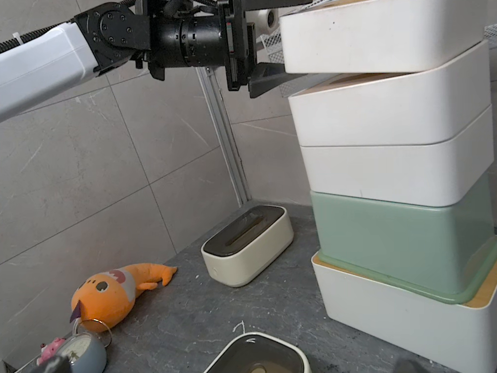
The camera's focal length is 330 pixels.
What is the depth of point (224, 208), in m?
1.029
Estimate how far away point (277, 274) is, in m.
0.631
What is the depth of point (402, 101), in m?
0.293
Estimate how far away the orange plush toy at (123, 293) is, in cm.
62.9
